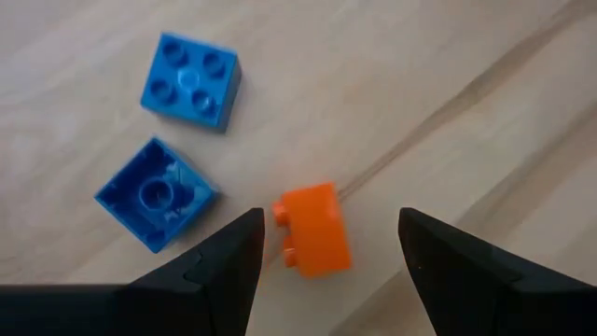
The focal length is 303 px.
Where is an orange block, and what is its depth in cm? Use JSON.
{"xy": [313, 242], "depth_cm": 12.2}
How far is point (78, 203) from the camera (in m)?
0.139
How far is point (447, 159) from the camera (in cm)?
15.7
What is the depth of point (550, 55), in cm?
16.6
